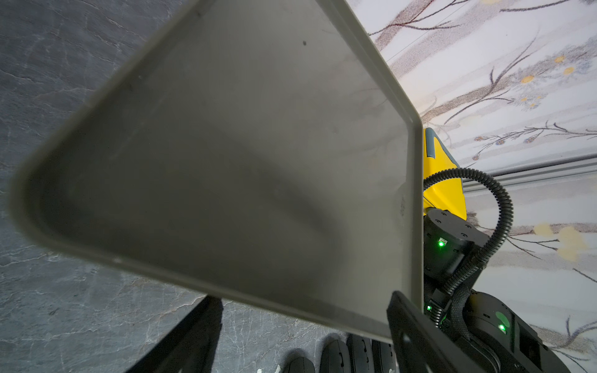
What two moves in the plane normal to the approach direction would put the TCP in line with the mice at [359, 343]? (Unit: centimetres) A rough figure will do. Positive means right and down. (10, 33)
What advance is still needed to bring the fingertips level with the mice at [359, 343]? (Unit: centimetres) A rough figure will do. 15
